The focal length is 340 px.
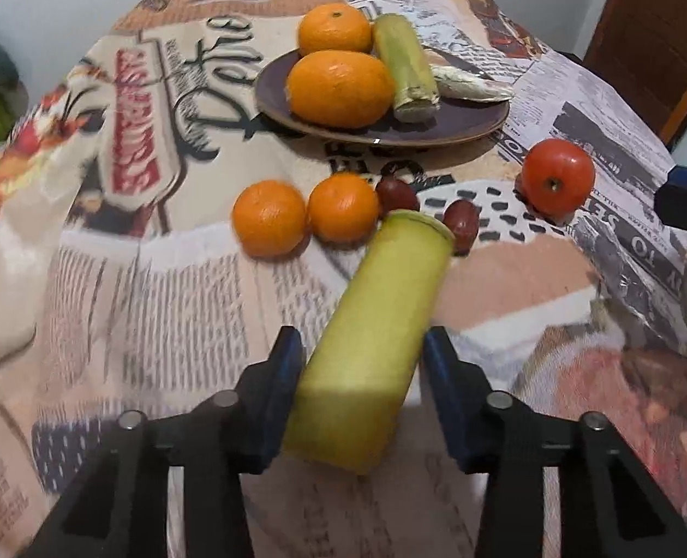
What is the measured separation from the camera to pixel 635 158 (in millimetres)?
213

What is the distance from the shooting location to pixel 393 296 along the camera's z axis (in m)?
0.119

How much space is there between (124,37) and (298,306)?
0.410 m

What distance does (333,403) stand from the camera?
0.101 metres

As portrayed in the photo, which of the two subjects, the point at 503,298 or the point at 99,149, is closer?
the point at 503,298

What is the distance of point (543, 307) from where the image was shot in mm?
143

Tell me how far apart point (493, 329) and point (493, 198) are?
83 millimetres

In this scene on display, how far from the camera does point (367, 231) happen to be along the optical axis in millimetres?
156

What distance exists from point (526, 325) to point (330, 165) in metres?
0.140

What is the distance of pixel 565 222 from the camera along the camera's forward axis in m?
0.177

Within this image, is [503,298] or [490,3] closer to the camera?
[503,298]

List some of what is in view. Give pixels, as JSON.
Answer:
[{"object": "wooden door", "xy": [675, 9]}]

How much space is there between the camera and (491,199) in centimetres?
17.8

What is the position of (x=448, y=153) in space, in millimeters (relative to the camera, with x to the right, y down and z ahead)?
(67, -80, 196)

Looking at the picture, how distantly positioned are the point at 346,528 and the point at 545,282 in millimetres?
145

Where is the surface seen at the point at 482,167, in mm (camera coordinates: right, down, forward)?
(88, -69, 190)

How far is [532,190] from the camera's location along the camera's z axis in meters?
0.166

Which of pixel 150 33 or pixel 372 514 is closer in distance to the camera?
pixel 372 514
